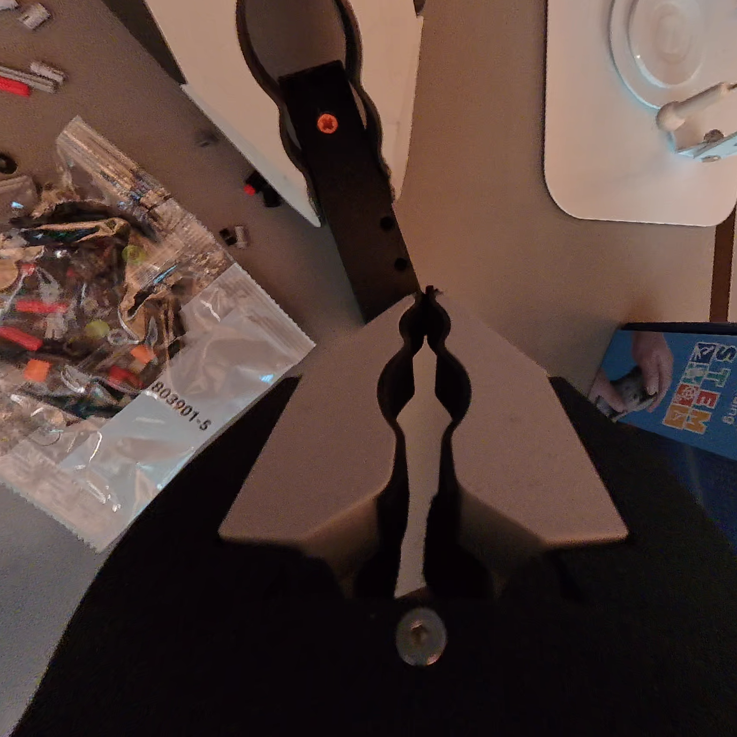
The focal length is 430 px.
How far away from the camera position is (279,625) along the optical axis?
0.054 m

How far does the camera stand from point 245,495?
0.244ft

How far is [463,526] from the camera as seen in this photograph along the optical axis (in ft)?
0.242

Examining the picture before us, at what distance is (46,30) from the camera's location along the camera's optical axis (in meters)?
0.183

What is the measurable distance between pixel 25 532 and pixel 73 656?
0.638 ft

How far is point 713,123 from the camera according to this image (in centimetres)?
25.5

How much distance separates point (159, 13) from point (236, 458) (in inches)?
4.67

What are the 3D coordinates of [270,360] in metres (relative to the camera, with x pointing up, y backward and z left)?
(0.005, -0.216, 0.045)

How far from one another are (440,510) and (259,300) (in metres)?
0.157

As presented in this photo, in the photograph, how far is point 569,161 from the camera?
0.787ft

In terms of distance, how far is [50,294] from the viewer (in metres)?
0.190

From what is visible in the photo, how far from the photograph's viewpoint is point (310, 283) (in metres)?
0.223

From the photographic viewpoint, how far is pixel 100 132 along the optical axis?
19.3cm

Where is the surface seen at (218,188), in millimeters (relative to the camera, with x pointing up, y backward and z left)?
(85, -206, 68)

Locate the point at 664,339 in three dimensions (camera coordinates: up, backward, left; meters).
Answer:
(0.017, -0.227, -0.172)

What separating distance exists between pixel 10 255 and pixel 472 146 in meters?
0.215
